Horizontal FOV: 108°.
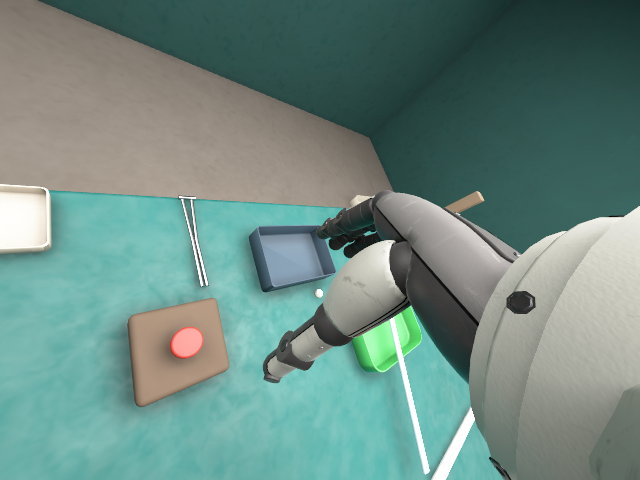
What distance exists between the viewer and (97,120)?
3.964ft

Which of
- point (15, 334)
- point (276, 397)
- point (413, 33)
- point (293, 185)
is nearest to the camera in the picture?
point (15, 334)

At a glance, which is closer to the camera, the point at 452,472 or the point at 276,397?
the point at 276,397

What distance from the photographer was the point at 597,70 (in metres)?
1.807

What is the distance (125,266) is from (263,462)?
0.456 m

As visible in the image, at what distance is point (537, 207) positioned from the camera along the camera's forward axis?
2.098m

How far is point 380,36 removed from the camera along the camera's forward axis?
2.040m

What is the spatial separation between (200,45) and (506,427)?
236.5 cm

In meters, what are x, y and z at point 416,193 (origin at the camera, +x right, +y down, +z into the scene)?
(1.196, -0.576, 2.892)

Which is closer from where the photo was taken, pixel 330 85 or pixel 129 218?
pixel 129 218

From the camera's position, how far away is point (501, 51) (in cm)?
222.2

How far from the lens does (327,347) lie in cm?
9.7

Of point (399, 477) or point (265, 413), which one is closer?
point (265, 413)

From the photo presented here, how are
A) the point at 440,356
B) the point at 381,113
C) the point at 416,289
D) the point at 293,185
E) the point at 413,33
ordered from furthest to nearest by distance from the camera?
the point at 381,113 > the point at 413,33 > the point at 293,185 > the point at 440,356 > the point at 416,289

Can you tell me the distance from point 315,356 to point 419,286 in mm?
61

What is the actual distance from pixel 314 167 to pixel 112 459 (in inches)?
84.76

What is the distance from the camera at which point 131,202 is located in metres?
0.487

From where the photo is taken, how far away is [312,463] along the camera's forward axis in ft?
1.634

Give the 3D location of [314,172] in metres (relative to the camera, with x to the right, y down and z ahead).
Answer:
(-0.052, -0.634, 2.191)

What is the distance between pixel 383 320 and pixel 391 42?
2809 mm

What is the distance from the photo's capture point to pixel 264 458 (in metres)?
0.450

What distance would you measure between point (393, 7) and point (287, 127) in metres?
1.240

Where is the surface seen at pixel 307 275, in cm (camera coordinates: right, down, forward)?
(-3.7, 10.5, 69.0)
